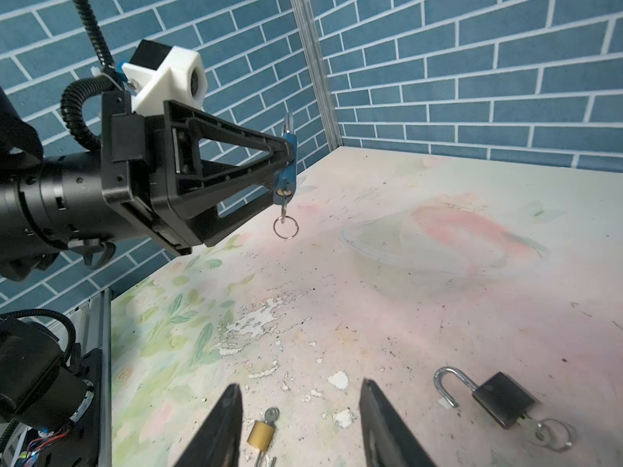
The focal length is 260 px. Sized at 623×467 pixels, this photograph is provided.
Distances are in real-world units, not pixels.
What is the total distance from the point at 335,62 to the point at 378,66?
0.143 meters

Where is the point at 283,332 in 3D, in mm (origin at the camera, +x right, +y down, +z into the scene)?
(-39, 126, 348)

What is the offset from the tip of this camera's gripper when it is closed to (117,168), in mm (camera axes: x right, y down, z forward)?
(-91, -85, 35)

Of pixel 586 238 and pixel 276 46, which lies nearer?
pixel 586 238

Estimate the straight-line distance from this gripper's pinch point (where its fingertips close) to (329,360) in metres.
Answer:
0.225

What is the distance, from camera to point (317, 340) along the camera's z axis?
1.060 ft

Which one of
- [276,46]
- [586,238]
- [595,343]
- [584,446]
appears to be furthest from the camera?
[276,46]

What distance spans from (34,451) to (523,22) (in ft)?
2.789

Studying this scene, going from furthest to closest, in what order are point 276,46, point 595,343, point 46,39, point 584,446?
point 276,46 → point 46,39 → point 595,343 → point 584,446

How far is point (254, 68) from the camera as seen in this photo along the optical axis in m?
0.663

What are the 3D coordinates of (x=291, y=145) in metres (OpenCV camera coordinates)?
(-0.014, -0.056, 0.182)

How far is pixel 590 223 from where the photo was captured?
0.339 m

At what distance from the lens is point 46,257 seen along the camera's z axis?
174 millimetres

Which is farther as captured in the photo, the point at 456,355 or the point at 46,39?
the point at 46,39

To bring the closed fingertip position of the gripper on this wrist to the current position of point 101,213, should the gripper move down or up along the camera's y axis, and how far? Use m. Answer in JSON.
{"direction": "up", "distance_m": 0.066}

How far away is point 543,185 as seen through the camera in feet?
1.359

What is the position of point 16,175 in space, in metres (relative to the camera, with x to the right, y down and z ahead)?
(-0.170, -0.031, 0.143)

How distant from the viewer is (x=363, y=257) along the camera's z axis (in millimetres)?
411

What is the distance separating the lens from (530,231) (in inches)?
14.05

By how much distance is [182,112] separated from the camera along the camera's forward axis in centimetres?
15.8

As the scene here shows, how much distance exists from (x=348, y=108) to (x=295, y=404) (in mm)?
712

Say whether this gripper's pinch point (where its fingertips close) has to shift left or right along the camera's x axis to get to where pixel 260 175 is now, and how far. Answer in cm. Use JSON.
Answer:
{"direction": "left", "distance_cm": 2.6}

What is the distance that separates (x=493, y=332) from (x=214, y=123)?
31.0 cm

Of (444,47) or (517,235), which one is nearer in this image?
(517,235)

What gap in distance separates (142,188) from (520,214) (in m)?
0.453

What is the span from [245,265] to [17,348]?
308 millimetres

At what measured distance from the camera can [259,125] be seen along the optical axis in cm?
71.2
